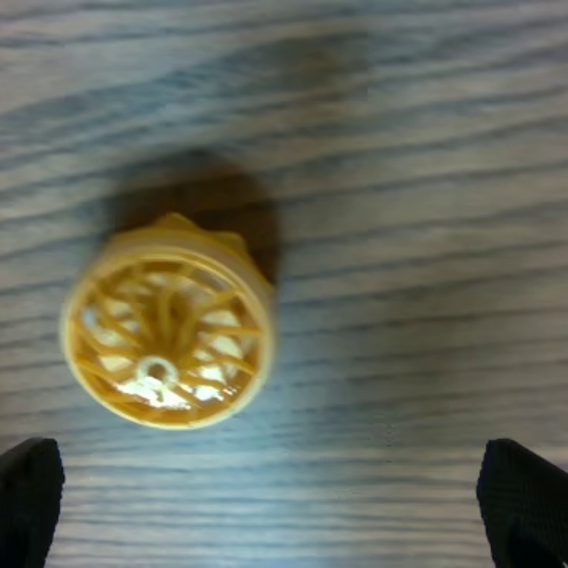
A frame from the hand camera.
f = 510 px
Along the gripper's pointing direction, how far is the fingertip plane from the small gold round toy in cm? -> 2.6
Measure the sideways offset of the small gold round toy from the jaws. (in cm) Use signs: + is right. -> -2.1
